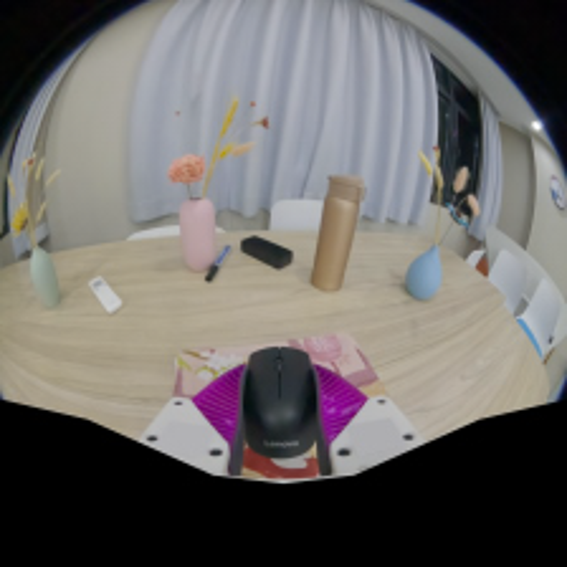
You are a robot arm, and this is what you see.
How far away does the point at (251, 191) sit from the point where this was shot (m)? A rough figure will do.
about 0.85 meters
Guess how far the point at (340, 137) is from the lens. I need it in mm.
about 864 millimeters
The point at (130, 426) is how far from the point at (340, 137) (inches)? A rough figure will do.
about 47 inches
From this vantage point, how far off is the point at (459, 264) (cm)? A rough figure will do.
about 67 centimeters
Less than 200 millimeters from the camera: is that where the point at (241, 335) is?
no
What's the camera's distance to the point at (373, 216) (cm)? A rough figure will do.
about 117 centimeters
